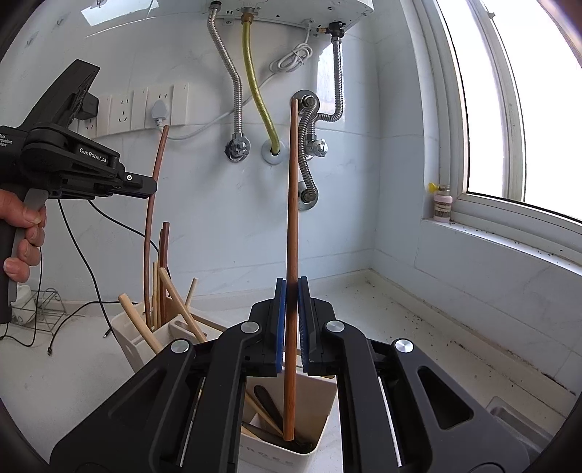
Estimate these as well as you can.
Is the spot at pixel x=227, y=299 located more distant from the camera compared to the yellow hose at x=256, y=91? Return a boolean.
True

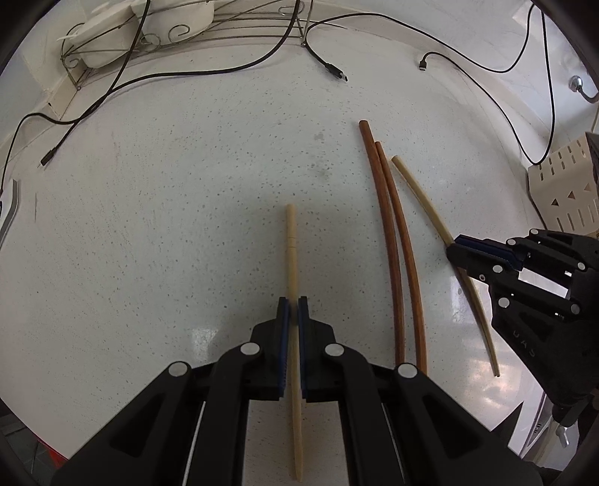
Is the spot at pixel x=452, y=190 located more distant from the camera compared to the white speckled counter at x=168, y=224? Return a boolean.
True

